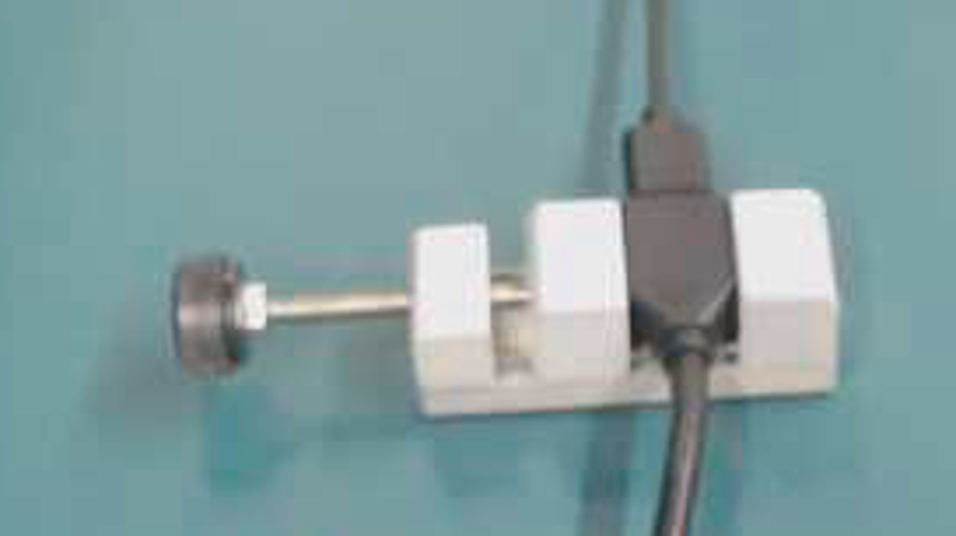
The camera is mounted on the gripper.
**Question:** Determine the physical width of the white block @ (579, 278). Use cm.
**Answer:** About 1.4 cm.

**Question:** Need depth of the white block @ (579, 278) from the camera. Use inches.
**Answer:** Roughly 13.3 in.

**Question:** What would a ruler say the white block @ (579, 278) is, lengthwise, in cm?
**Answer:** Around 2.9 cm long.

